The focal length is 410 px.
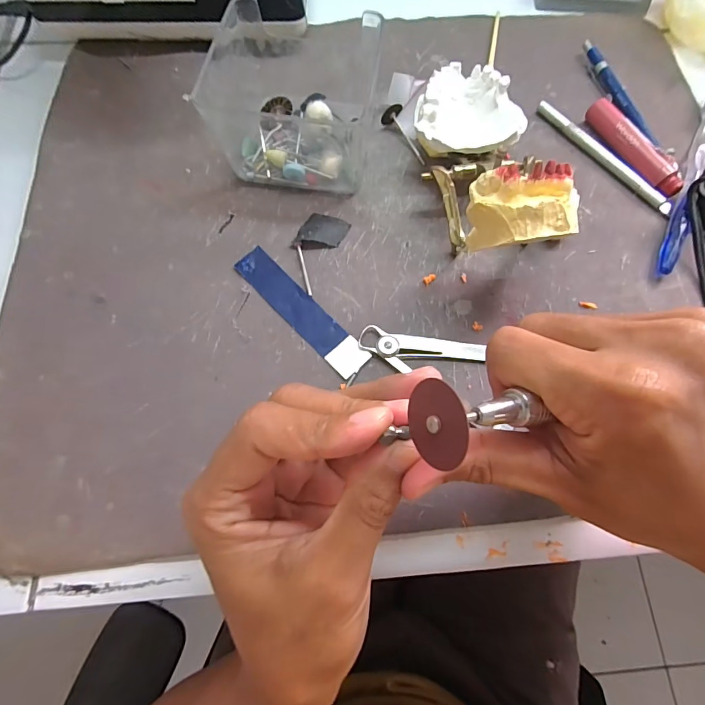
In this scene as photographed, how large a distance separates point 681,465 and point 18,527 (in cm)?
28.4

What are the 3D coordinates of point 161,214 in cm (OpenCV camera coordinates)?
(-12.4, -9.1, 28.0)

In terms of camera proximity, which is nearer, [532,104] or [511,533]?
[511,533]

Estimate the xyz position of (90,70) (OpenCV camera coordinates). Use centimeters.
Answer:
(-19.4, -21.1, 32.3)

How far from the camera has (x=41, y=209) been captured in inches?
11.12

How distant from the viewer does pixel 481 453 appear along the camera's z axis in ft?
0.437

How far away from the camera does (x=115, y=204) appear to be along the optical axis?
283mm

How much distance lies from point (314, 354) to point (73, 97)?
10.51 inches

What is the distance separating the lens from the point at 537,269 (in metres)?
0.254

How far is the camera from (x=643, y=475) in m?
0.115

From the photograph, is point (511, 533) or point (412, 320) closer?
point (511, 533)

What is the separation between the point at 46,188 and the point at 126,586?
0.831 feet

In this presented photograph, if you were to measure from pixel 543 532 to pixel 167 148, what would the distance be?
0.343 m

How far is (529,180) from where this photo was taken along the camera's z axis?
18.4cm

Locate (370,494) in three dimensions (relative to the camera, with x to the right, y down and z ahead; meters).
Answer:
(0.007, 0.046, 0.133)

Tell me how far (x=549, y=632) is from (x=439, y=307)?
0.380 meters

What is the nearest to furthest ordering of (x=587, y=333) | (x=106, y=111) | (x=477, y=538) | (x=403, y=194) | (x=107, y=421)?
(x=587, y=333) → (x=477, y=538) → (x=107, y=421) → (x=403, y=194) → (x=106, y=111)

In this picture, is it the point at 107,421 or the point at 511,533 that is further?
the point at 107,421

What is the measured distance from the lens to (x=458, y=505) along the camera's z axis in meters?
0.209

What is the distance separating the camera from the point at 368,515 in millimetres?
133

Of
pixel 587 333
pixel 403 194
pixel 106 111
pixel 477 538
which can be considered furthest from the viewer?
pixel 106 111

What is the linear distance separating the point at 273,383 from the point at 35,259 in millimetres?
172

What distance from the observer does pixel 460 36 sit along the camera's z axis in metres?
0.330
